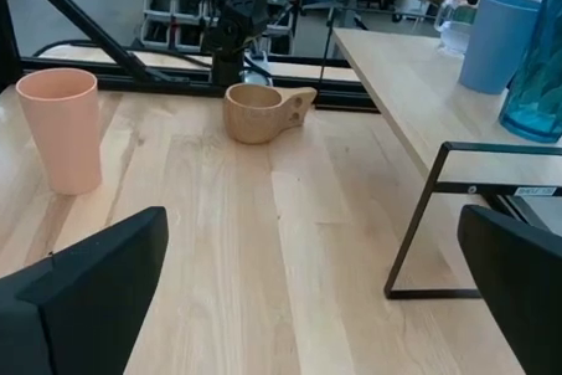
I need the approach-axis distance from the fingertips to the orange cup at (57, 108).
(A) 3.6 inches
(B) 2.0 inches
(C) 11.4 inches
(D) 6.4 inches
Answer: C
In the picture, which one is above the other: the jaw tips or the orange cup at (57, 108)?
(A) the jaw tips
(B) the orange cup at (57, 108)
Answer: B
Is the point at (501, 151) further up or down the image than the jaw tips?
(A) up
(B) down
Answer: A
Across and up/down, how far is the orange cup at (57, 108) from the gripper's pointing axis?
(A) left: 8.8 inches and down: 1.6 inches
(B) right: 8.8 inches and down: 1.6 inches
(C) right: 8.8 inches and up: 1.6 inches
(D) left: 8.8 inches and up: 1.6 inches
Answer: A
